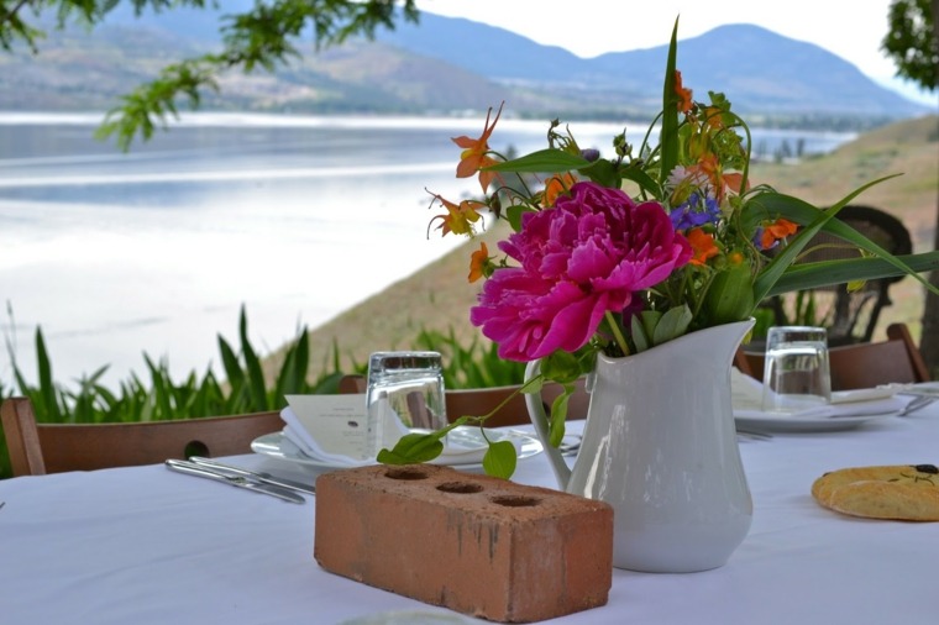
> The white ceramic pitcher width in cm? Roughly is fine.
15 cm
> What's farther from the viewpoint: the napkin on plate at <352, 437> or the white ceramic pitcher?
the napkin on plate
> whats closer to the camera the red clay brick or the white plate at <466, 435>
the red clay brick
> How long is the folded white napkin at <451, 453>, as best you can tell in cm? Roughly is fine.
20 cm
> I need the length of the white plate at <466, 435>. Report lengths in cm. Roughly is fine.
25 cm
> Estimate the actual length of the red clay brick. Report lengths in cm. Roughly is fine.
19 cm
